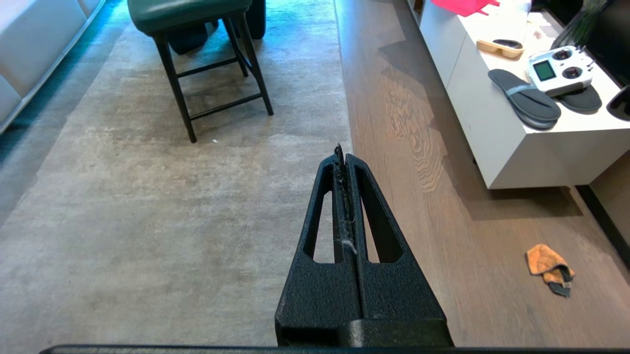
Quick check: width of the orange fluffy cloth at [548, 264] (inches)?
~3.7 inches
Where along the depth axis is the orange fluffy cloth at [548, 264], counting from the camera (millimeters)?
~1088 millimeters
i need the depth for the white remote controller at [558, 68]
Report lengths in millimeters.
~1021 millimeters
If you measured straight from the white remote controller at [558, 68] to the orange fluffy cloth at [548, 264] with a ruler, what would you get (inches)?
~25.7 inches
